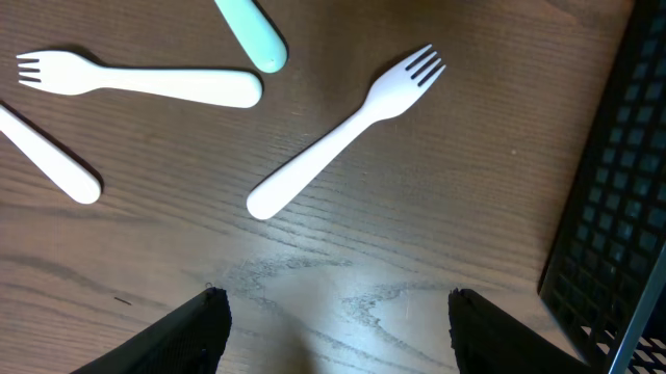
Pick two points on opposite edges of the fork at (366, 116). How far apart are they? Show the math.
True size ≈ 15.9 cm
Edge pixels: (254, 216), (435, 55)
Size in the image = sqrt((435 - 254)^2 + (216 - 55)^2) = 242 px
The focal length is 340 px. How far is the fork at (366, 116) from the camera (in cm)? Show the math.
Depth = focal length * true size / size in the image = 340 * 15.9 / 242 = 22.3 cm
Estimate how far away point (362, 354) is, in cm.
26.2
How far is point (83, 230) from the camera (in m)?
0.245
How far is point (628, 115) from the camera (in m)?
0.191
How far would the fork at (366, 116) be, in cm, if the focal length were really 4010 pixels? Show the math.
Depth = focal length * true size / size in the image = 4010 * 15.9 / 242 = 263.5 cm
